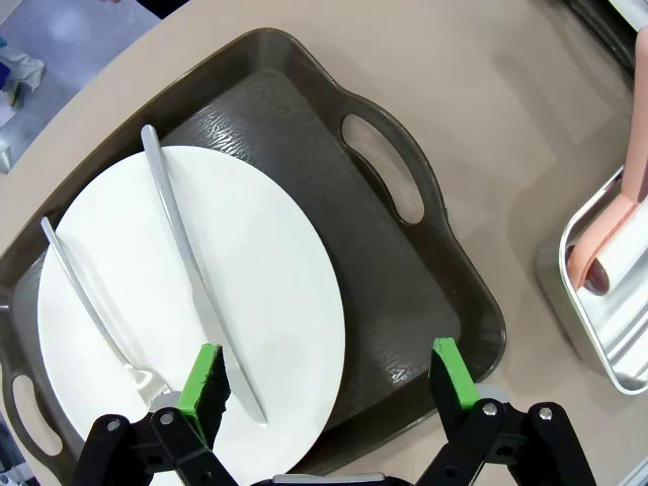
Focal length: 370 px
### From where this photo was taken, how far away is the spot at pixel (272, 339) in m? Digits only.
0.227

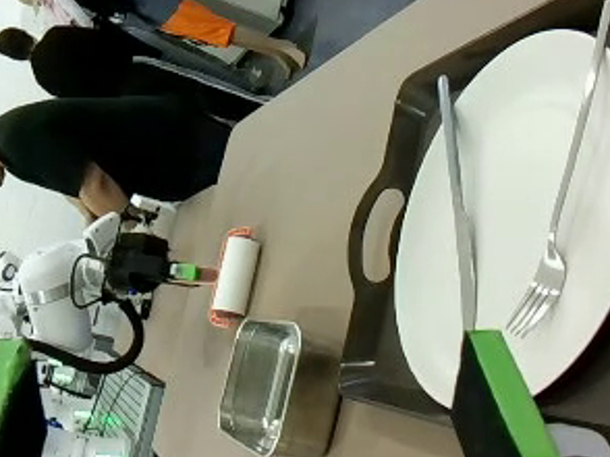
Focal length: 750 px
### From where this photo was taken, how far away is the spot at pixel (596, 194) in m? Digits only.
0.415

